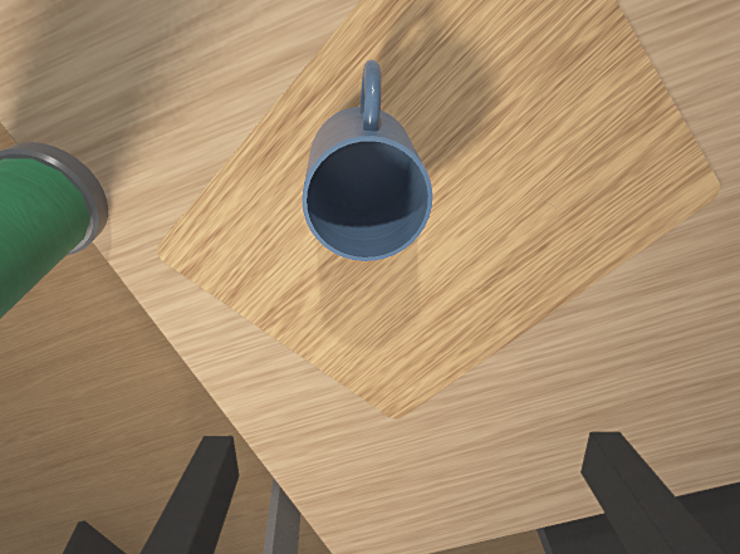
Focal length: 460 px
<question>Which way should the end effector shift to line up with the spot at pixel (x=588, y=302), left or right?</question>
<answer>right</answer>
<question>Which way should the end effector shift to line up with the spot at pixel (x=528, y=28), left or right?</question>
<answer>right</answer>
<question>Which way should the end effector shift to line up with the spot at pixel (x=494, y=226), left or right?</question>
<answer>right</answer>
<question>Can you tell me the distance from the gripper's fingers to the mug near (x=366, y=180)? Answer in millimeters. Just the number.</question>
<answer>307</answer>
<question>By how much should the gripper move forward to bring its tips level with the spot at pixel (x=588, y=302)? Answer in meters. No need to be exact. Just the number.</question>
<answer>0.34</answer>
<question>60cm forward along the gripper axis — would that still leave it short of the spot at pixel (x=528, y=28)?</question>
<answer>No</answer>
